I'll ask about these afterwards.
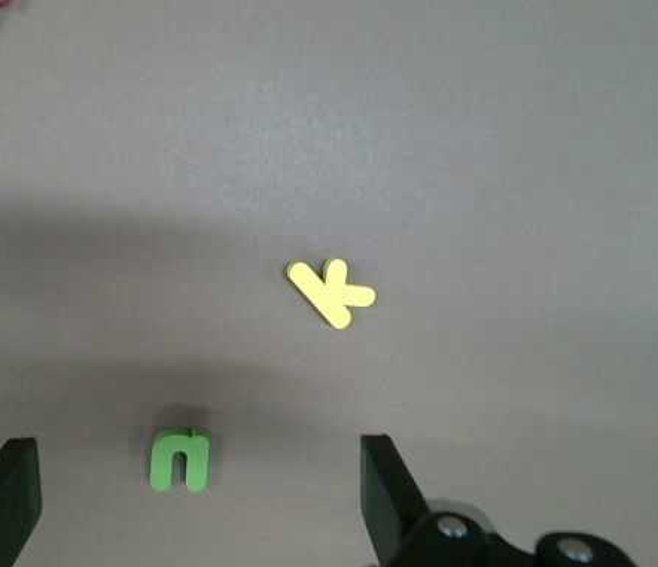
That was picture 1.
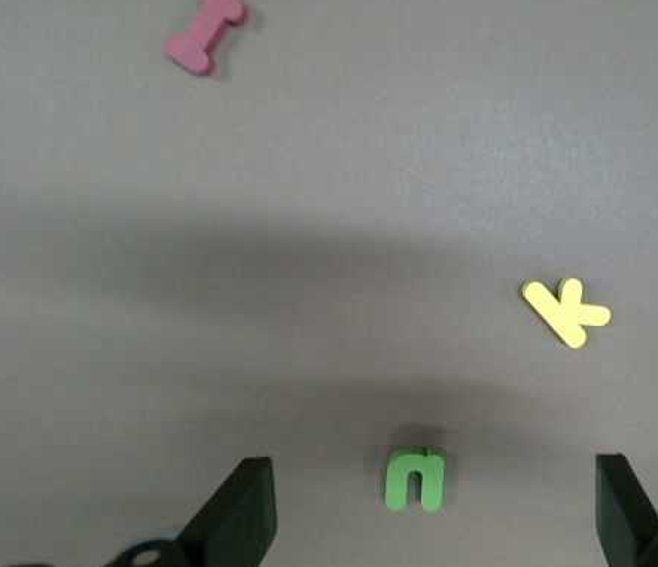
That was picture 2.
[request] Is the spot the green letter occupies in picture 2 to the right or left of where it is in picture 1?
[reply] right
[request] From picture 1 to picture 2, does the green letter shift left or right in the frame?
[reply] right
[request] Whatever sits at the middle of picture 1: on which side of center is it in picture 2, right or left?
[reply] right
